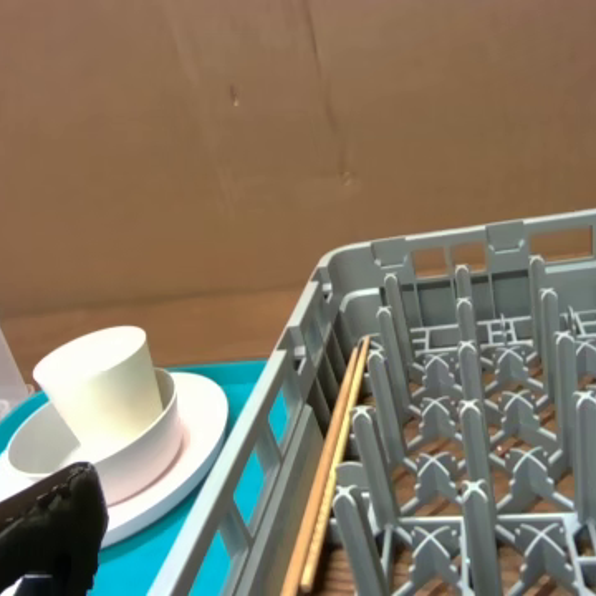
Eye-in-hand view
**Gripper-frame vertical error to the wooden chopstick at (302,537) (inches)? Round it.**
Down by 6 in.

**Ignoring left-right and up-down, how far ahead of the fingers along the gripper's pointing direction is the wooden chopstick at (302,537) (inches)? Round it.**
~5 in.

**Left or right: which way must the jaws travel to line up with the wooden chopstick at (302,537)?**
Left.

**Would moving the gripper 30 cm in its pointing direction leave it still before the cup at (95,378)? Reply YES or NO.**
NO.

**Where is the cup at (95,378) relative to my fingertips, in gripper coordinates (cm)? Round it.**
Left by 18 cm, then down by 13 cm, then forward by 23 cm.

